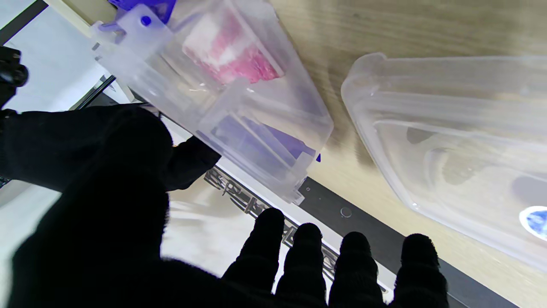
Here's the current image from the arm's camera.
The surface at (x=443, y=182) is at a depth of 126 mm.
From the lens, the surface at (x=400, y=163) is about 132 mm away.
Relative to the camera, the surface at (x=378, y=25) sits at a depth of 77 mm.
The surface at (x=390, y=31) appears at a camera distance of 76 mm.
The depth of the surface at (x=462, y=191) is 121 mm.
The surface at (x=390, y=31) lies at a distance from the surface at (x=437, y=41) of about 14 mm.
